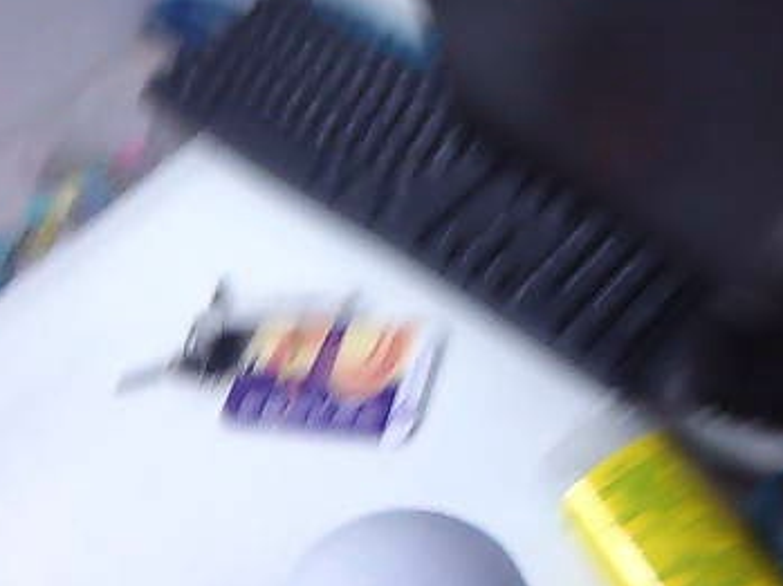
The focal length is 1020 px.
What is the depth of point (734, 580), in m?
0.397
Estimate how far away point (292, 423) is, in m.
0.547
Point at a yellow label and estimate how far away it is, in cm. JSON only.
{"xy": [674, 551], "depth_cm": 40.8}
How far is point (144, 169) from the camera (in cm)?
71.6
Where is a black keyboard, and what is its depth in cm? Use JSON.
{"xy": [301, 86], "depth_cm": 69.0}
